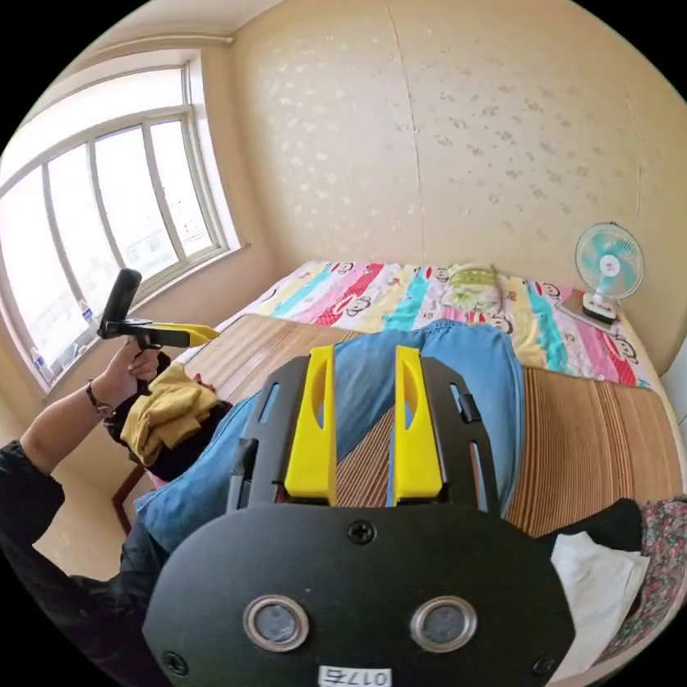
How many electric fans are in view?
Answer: There is one electric fan in view.
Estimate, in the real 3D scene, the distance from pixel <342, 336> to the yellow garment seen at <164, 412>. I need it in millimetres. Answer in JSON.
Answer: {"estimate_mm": 674}
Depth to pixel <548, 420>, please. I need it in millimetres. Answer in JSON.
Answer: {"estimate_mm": 456}
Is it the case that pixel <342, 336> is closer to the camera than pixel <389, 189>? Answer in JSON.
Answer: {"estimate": true}
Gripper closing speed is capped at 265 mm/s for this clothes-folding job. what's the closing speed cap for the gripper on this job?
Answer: The gripper closing speed is capped at 265 mm/s.
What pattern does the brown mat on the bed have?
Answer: The brown mat has a striped pattern.
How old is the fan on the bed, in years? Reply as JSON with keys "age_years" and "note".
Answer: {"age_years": null, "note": "can't tell the fan's age from a photo"}
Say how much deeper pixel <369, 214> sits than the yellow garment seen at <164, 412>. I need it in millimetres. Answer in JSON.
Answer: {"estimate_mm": 883}
